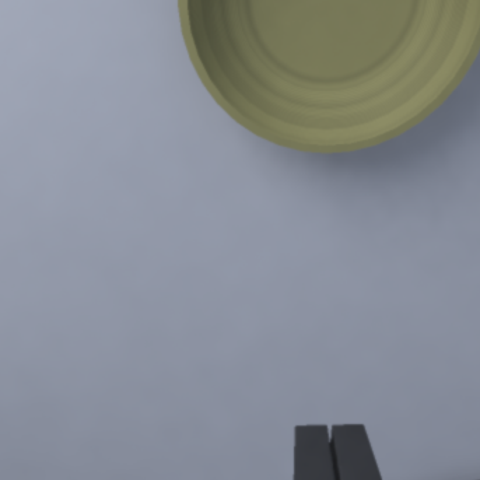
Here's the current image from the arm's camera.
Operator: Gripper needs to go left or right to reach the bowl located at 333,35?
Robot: I'm going with right.
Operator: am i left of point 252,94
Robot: No
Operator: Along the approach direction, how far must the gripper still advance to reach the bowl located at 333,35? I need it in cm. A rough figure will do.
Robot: 14 cm along the approach axis.
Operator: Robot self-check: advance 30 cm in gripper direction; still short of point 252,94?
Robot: No
